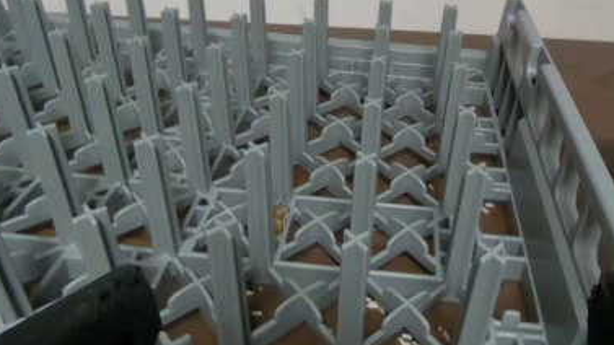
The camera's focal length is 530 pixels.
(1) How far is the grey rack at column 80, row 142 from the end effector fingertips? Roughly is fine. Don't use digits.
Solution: Three hundred fifty-five millimetres.
